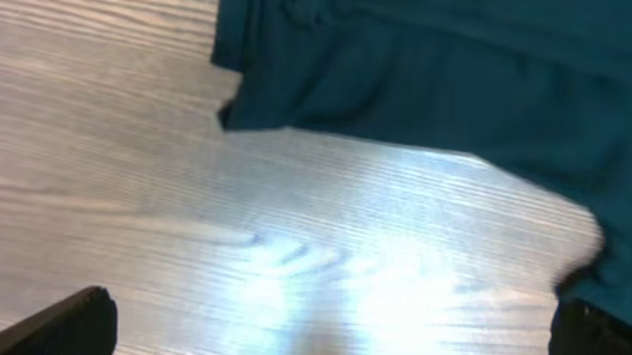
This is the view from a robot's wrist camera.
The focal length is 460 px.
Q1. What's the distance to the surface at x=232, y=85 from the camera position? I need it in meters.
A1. ~0.329 meters

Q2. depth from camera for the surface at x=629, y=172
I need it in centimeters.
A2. ~32.1 centimeters

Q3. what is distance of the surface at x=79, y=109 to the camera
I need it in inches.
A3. ~13.5 inches

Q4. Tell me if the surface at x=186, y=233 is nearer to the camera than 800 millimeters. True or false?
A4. True

